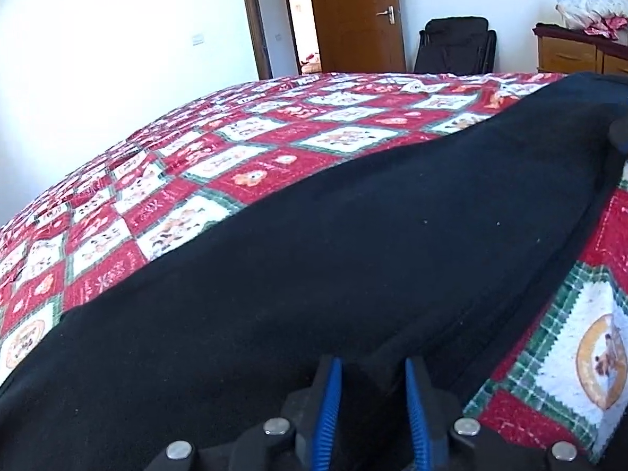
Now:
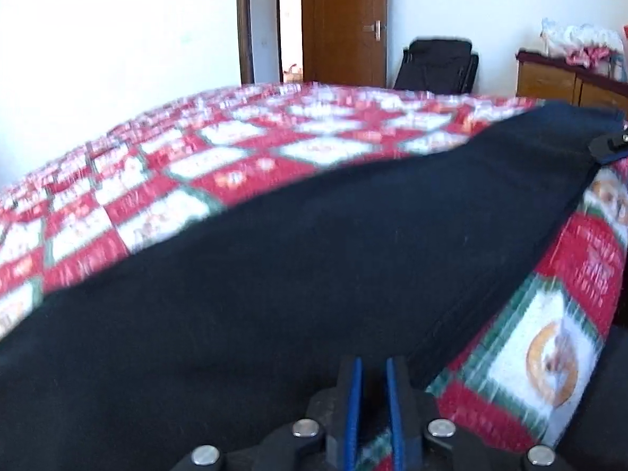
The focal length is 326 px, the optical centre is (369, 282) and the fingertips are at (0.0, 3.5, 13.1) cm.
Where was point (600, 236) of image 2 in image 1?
out of view
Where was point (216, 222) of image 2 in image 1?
[232, 224]
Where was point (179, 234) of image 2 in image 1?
[196, 240]
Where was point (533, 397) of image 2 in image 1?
[583, 402]
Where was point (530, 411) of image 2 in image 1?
[580, 417]
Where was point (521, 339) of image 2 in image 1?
[569, 339]
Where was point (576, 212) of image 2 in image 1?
[618, 189]
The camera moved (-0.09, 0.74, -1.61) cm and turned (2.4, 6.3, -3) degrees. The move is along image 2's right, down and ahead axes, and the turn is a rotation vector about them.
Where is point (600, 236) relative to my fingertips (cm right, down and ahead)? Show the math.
Match in image 1: out of view, so can't triangulate
Depth: about 21.1 cm
Right of the camera: about 18.5 cm
Down from the camera: about -3.7 cm
From the fingertips = (right, down, depth) - fingertips = (18.5, -3.7, 21.1) - (0.0, 3.5, 13.1) = (18.5, -7.2, 8.0) cm
Would closing now pinch that exact spot? no
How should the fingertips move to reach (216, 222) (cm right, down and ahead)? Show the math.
Match in image 1: (232, 224)
Lens distortion: too large to triangulate
Depth: about 18.2 cm
Right of the camera: about -9.4 cm
Down from the camera: about -3.7 cm
From the fingertips = (right, down, depth) - fingertips = (-9.4, -3.7, 18.2) - (0.0, 3.5, 13.1) = (-9.4, -7.2, 5.1) cm
Would closing now pinch that exact spot? no
